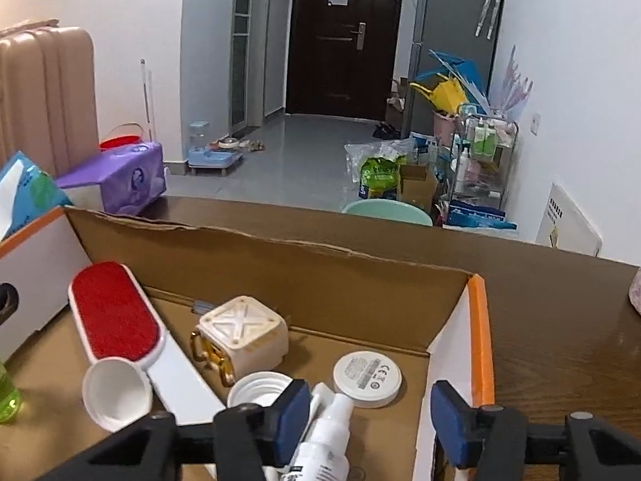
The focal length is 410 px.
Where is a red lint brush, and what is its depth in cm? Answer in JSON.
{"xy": [114, 317], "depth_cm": 22.5}
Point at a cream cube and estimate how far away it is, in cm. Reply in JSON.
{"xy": [244, 336], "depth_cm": 22.2}
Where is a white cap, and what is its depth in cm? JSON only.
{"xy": [260, 389], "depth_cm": 21.2}
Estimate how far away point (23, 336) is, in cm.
21.8
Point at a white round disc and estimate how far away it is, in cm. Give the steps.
Pixel: (368, 378)
Edge pixels: (340, 358), (395, 397)
Apparent size = sqrt((395 - 340)^2 + (397 - 358)^2) = 67 px
True size: about 4.1 cm
Distance = focal length * true size / apparent size = 410 * 4.1 / 67 = 25.1 cm
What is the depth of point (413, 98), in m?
2.62
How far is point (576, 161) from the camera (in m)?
1.08
